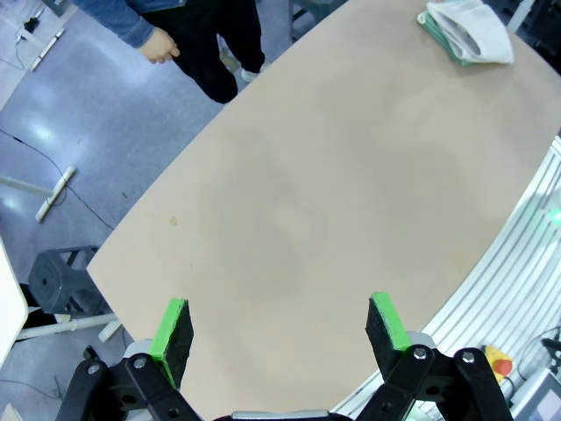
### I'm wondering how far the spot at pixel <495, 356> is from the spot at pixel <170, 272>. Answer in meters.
about 0.75 meters

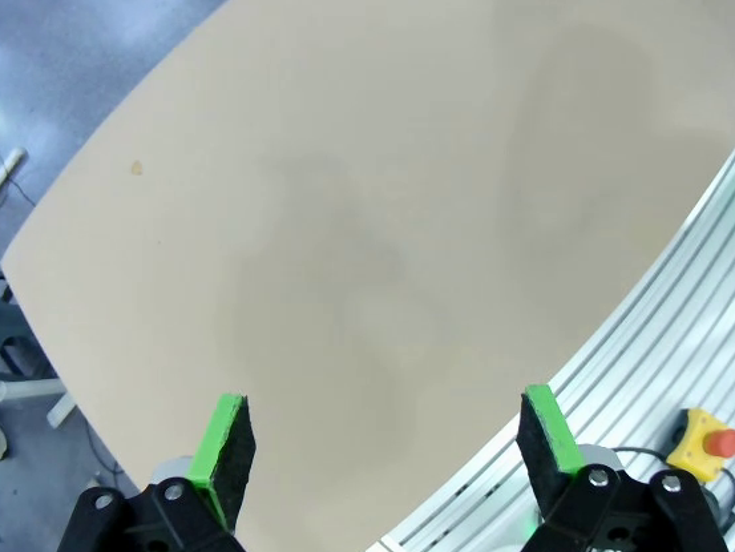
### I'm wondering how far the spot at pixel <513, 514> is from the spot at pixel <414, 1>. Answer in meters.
about 0.66 meters

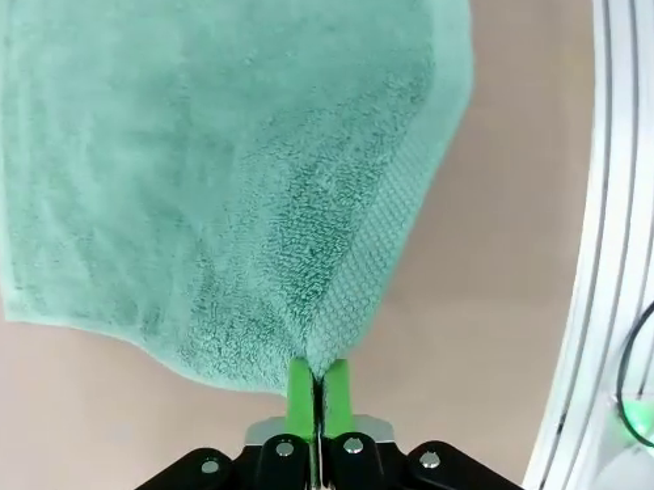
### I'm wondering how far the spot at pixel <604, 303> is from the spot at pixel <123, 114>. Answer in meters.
about 0.44 meters

